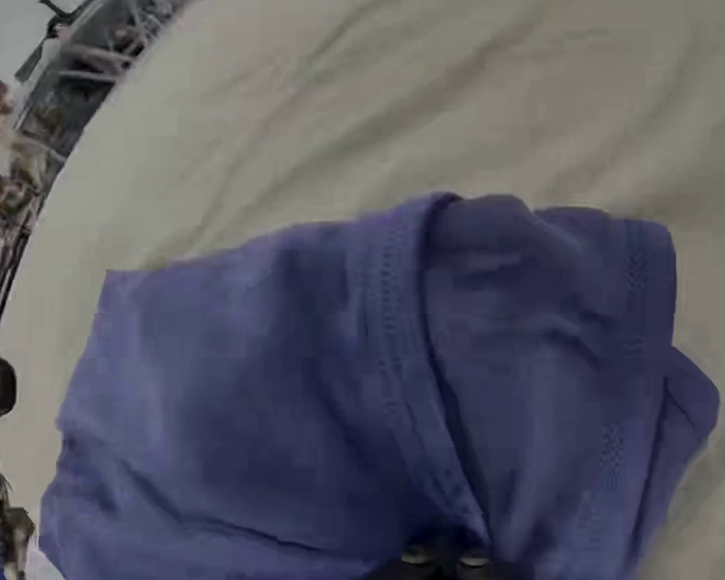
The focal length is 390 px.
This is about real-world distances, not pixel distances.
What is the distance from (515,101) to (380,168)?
0.218 feet

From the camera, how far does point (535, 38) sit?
0.17m

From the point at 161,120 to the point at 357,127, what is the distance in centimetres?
33.6

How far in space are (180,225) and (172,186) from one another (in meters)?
0.06

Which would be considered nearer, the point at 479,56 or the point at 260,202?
the point at 479,56

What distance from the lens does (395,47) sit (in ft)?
0.70

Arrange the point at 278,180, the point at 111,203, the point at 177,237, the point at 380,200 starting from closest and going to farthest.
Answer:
the point at 380,200, the point at 278,180, the point at 177,237, the point at 111,203

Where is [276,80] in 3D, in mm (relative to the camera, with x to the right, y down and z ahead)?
(-70, -159, 275)

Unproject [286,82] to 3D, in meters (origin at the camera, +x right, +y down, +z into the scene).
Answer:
(-0.060, -0.150, 0.263)

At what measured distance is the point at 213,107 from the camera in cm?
32.1

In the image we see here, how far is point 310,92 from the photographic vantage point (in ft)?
0.78

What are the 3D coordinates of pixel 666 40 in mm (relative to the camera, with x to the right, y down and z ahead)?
(141, -138, 135)

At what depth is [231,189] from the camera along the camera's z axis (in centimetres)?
23.2

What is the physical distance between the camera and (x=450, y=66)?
0.18 metres

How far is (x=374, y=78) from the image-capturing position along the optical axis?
208 millimetres

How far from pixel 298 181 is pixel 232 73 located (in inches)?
9.20

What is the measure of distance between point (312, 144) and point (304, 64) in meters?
0.11

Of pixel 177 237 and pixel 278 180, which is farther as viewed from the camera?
pixel 177 237

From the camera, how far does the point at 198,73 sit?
0.41m

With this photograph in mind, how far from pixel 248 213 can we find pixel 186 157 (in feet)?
0.46

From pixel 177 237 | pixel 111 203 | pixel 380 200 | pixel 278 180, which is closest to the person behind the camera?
pixel 380 200

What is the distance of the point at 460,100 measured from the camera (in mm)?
167

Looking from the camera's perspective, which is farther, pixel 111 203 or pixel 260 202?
pixel 111 203
